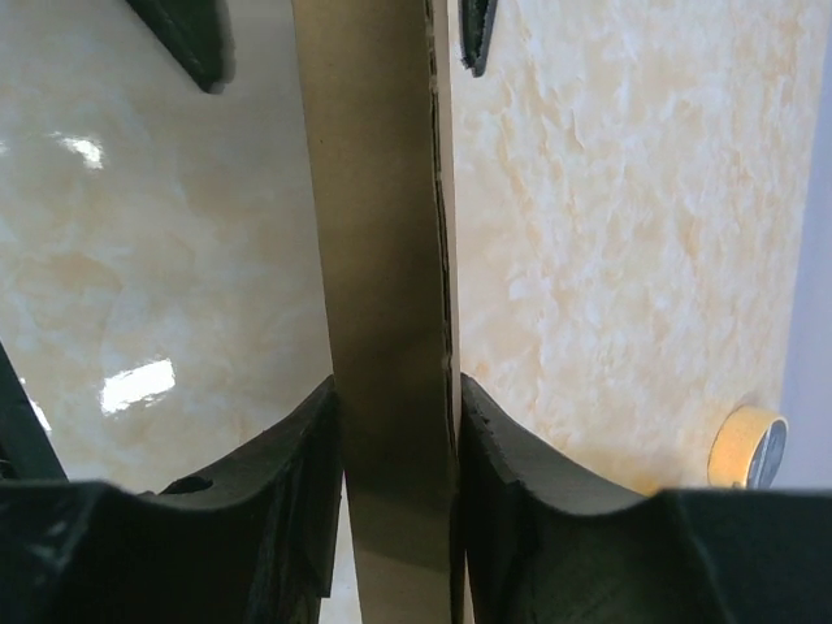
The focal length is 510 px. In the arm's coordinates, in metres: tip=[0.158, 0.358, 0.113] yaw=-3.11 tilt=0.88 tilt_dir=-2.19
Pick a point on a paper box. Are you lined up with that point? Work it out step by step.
Paper box: at (377, 195)
Where the gripper would land, going straight down: (271, 322)
Error right in the image ≈ -0.028 m, after correcting for the viewing angle (in raw pixels, the point is right of the landing spot)
Error up in the image ≈ 0.053 m
Image right, in the arm's axes = (cos(yaw), sin(yaw)) = (cos(-3.11), sin(-3.11)) = (-1.000, -0.032)
Image up, in the arm's axes = (-sin(yaw), cos(yaw)) = (0.032, -1.000)
Move = error right × image right + error up × image up = -0.028 × (-1.000, -0.032) + 0.053 × (0.032, -1.000) = (0.030, -0.052) m
New position = tip + move = (0.158, 0.358) + (0.030, -0.052) = (0.188, 0.306) m
Length of the move = √(0.030² + (-0.052)²) = 0.060 m
Lined up (within 0.02 m)? 0.060 ≥ 0.02, so no
